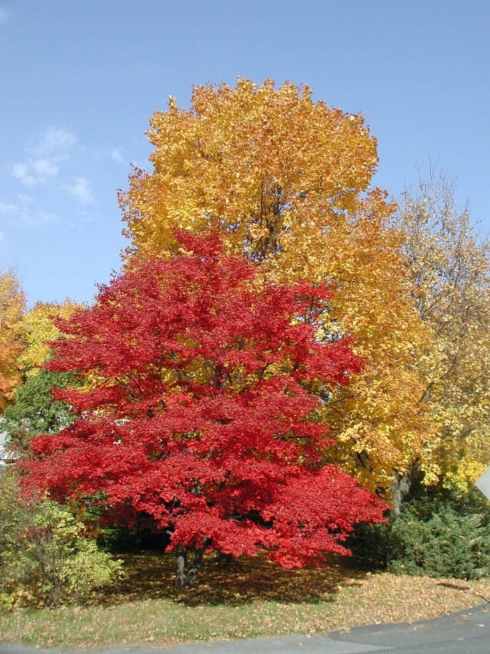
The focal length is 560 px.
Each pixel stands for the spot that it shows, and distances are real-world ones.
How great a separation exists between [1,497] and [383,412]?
8325mm

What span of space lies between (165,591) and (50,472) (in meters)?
4.20

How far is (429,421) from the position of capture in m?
15.2

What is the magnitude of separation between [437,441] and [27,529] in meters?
10.3

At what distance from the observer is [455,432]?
15.9m

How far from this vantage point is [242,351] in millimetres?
10711

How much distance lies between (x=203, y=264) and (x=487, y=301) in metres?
11.4

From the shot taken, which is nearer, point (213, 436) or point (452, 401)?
point (213, 436)

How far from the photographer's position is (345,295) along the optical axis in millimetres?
13664

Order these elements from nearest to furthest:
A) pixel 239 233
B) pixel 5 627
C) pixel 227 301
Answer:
pixel 5 627
pixel 227 301
pixel 239 233

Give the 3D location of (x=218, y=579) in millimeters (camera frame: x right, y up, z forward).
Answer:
(-684, -6403, 14125)

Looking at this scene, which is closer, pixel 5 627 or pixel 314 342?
pixel 5 627

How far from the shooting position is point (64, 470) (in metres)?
10.6

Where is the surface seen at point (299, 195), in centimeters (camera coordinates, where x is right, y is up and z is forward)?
(156, 375, 1592)

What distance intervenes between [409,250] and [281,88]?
7.40 metres

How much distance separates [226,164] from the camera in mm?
15211

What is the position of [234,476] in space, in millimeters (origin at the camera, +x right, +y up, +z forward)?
(-202, -2962, 11070)

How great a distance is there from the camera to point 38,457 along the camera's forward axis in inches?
710

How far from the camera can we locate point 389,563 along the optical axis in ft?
53.5

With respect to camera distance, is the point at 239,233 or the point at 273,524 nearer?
the point at 273,524

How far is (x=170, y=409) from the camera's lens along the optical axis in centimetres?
1041

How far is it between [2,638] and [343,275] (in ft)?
33.5

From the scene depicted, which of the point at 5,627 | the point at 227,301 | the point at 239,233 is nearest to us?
the point at 5,627
